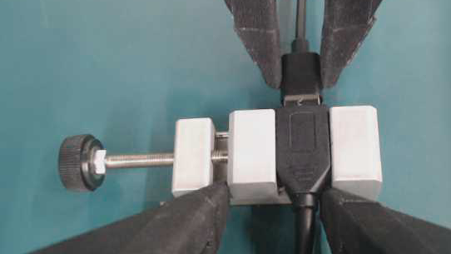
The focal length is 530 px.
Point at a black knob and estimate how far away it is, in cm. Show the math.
Pixel: (78, 177)
Opposite edges: (79, 135), (82, 191)
Apparent span = sqrt((82 - 79)^2 + (191 - 135)^2) = 56 px
Physical span ≈ 1.8 cm
Depth = focal length * physical span / apparent span = 530 * 1.8 / 56 = 17.0 cm
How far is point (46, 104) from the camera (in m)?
0.21
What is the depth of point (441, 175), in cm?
18.3
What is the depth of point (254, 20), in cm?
15.4
